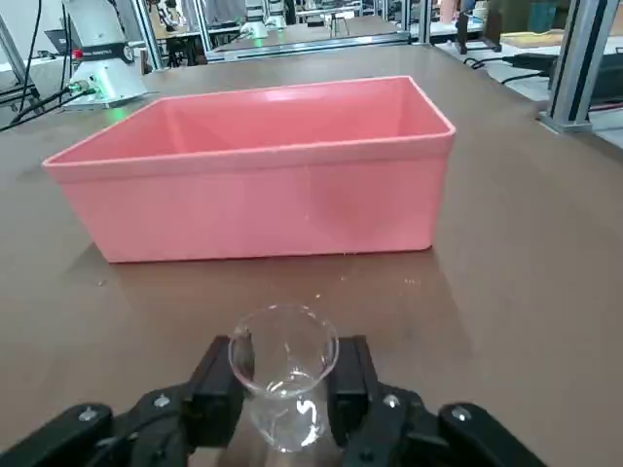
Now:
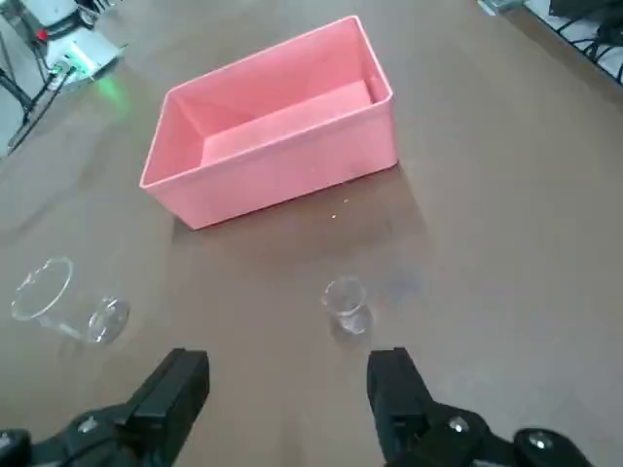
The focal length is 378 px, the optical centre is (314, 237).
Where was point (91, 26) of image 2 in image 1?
[130, 62]
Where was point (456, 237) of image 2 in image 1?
[532, 382]
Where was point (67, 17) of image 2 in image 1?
[108, 44]
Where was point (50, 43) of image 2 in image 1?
[82, 63]
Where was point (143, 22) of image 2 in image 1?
[185, 81]
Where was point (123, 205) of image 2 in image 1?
[44, 213]
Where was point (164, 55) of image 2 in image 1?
hidden
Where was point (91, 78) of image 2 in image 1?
[107, 105]
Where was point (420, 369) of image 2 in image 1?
out of view
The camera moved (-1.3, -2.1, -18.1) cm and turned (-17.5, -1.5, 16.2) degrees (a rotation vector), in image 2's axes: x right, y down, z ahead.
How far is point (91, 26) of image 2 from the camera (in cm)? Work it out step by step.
In image 1: (130, 62)
Lens distortion: small
Corrected for the turn = (130, 62) rotated by (17.5, 1.5, -16.2) degrees = (42, -26)
Disparity in y = -26 - 26 = -52 px
Pixels from centre = -26 - 237 = -263 px
Depth = (focal length * move down - pixels from centre * move ahead) / disparity = (378 * (-2.1) - (-263) * (-18.1)) / (-52) = (-793.8 - 4760.3) / (-52) = -5554.1 / (-52) = 106.8 cm
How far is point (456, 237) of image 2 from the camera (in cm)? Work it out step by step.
In image 1: (532, 382)
Lens distortion: small
Corrected for the turn = (532, 382) rotated by (17.5, 1.5, -16.2) degrees = (551, 198)
Disparity in x = 551 - 456 = 95 px
Pixels from centre = 551 - 314 = 237 px
Depth = (focal length * move right - pixels from centre * move ahead) / disparity = (378 * (-1.3) - 237 * (-18.1)) / 95 = (-491.4 - (-4289.7)) / 95 = 3798.3 / 95 = 40.0 cm
